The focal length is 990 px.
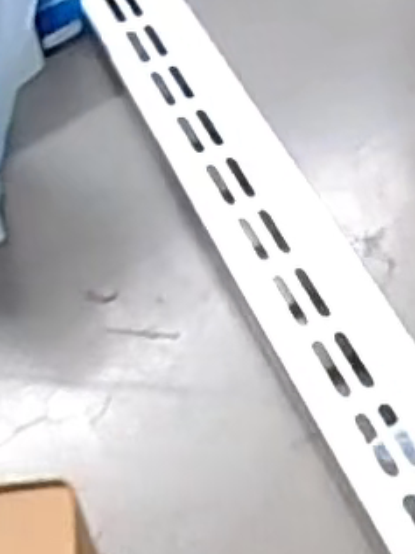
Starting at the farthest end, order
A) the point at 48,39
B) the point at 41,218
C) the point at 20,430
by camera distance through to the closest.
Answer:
the point at 48,39 → the point at 41,218 → the point at 20,430

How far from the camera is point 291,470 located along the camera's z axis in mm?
552

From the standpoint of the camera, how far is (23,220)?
24.84 inches

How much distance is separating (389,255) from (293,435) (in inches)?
5.50

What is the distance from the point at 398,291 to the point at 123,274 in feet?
0.56

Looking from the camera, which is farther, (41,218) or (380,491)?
(41,218)

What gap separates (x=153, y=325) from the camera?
1.994 feet

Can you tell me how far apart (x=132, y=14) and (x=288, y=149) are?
17.0 cm

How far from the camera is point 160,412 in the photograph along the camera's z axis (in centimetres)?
57.4

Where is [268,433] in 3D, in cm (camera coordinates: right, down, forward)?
(3.4, 8.9, 56.7)

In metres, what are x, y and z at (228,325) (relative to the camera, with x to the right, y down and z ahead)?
(0.012, 0.029, 0.606)

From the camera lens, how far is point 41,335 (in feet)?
1.96

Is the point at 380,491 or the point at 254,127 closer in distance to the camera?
the point at 380,491

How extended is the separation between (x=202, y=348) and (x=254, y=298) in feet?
0.14

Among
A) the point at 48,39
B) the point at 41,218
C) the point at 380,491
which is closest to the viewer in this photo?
the point at 380,491

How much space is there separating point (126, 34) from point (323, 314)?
0.27m

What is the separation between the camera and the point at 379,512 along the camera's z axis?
1.667 feet

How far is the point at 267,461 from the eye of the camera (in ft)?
1.82

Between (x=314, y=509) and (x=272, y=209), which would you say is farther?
(x=272, y=209)

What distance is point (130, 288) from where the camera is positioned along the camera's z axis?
0.62 meters

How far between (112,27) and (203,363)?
27.6 centimetres

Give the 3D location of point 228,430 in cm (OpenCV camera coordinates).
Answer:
(1.2, 8.7, 57.0)

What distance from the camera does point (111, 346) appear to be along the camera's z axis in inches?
23.60
